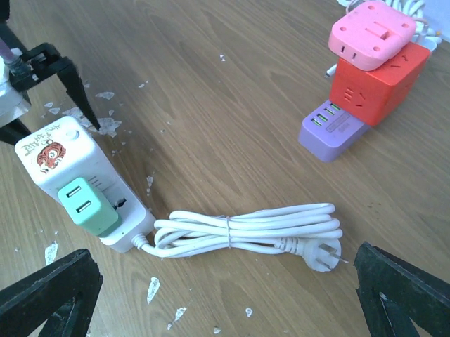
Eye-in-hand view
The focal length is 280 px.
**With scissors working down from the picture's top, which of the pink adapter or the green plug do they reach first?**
the pink adapter

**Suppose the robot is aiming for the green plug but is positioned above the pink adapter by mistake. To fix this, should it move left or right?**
left

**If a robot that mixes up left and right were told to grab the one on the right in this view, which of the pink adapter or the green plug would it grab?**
the green plug

